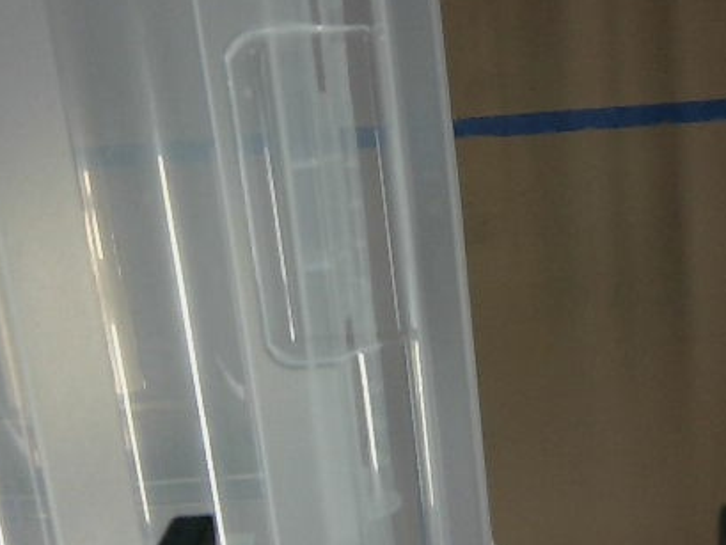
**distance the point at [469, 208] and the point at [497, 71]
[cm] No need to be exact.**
roughly 7 cm

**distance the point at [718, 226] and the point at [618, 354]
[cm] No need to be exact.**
roughly 8 cm

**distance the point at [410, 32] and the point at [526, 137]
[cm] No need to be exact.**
roughly 18 cm

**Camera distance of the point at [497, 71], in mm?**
roughly 381 mm

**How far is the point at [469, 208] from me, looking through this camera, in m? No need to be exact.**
roughly 0.40 m

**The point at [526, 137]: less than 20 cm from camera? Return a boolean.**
false

